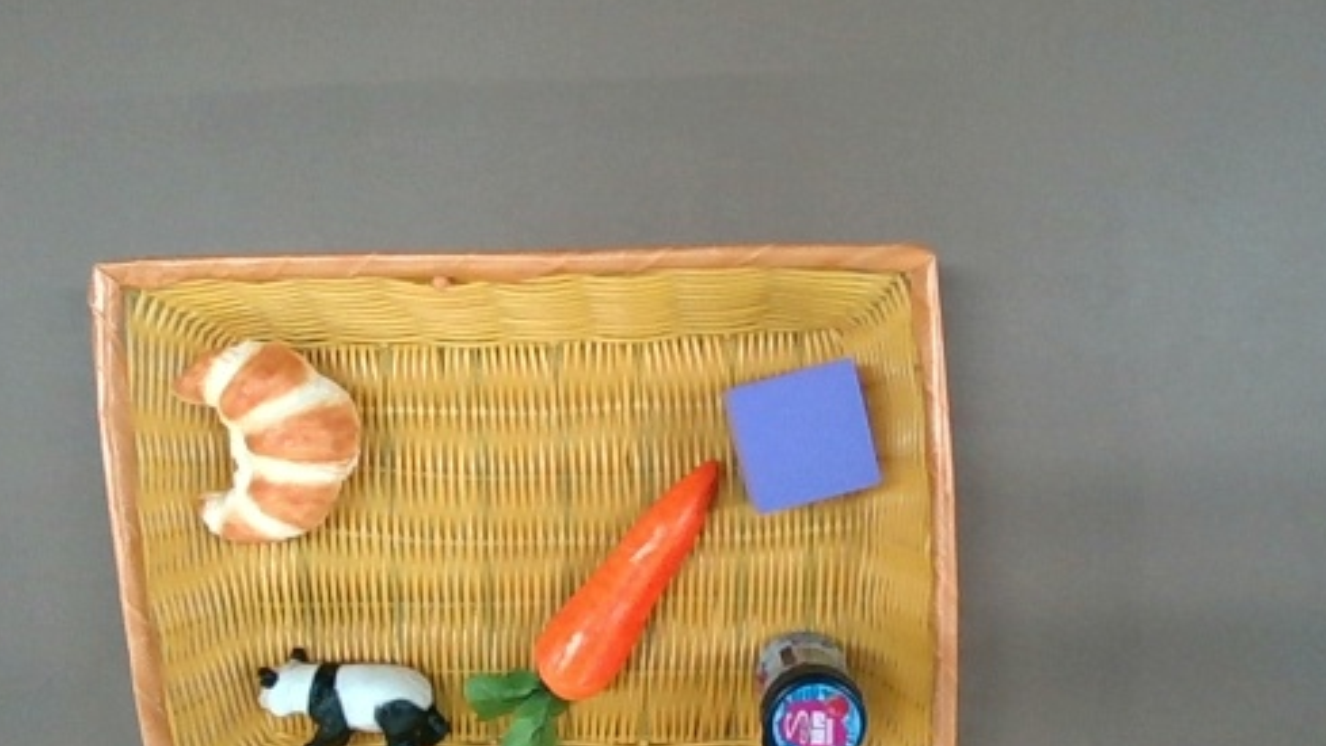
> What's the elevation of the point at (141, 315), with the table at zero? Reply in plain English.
It's 5 centimeters up.
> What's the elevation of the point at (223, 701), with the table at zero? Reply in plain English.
Its height is 3 centimeters.
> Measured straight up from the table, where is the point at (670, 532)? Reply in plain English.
Its height is 4 centimeters.
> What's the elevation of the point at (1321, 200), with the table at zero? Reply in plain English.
Its height is 0 centimeters.
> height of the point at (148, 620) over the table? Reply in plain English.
Its height is 6 centimeters.
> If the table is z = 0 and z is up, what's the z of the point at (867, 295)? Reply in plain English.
Its height is 4 centimeters.
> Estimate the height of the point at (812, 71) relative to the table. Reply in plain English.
Its height is 0 centimeters.
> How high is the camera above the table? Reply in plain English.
The camera is at 56 centimeters.
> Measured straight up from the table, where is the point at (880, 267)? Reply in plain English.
It's 6 centimeters up.
